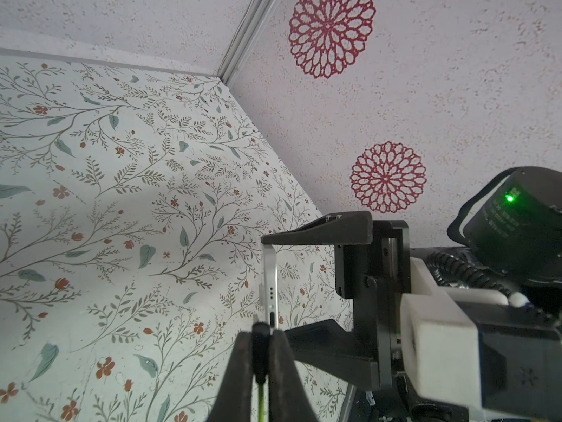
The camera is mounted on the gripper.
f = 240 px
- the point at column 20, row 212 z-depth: 24 cm
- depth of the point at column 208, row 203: 40 cm
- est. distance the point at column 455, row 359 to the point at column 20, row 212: 38 cm
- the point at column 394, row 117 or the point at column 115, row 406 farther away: the point at column 394, row 117
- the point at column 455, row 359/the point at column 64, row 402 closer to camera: the point at column 455, row 359
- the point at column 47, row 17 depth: 34 cm
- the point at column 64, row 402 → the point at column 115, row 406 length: 4 cm
